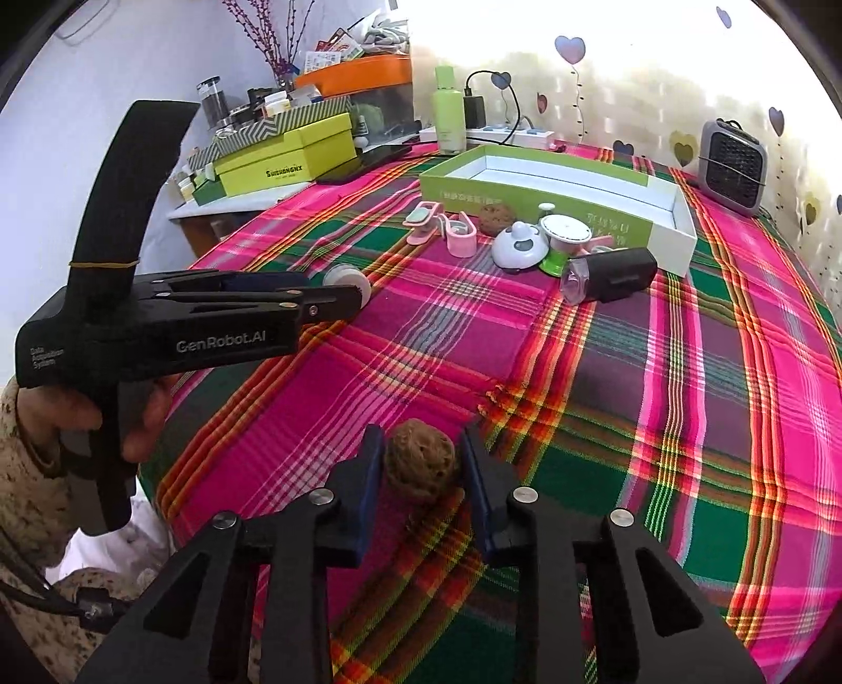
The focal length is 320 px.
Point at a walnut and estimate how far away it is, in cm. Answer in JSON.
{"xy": [420, 462], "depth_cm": 9.7}
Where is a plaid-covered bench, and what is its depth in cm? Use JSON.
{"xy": [684, 421], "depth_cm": 11.1}
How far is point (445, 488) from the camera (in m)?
0.100
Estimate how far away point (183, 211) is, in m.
0.662
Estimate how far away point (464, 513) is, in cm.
10.8
